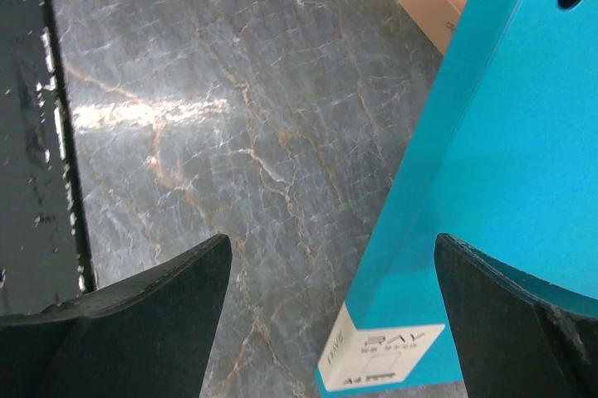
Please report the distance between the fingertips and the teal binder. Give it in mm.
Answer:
It measures 93 millimeters.
